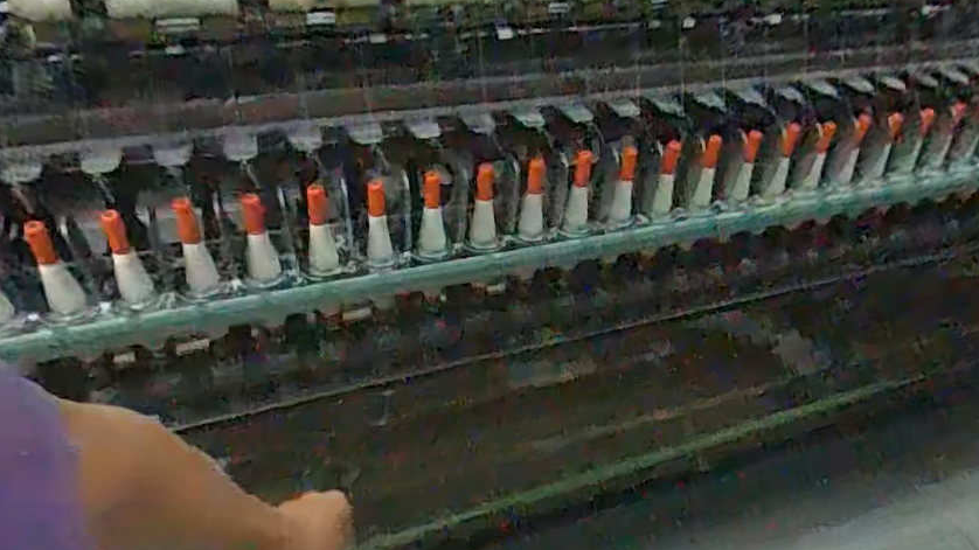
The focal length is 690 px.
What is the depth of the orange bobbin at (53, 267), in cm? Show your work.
Opposite edges: (33, 219), (74, 317)
True size ≈ 10.7 cm
Size in pixels = √((74 - 33)² + (317 - 219)²) = 106 px
Distance = focal length · true size / size in pixels = 690 · 10.7 / 106 = 69.7 cm
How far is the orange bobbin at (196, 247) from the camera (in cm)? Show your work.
Opposite edges: (175, 198), (208, 295)
True size ≈ 11.3 cm
Size in pixels = √((208 - 175)² + (295 - 198)²) = 102 px
Distance = focal length · true size / size in pixels = 690 · 11.3 / 102 = 76.4 cm
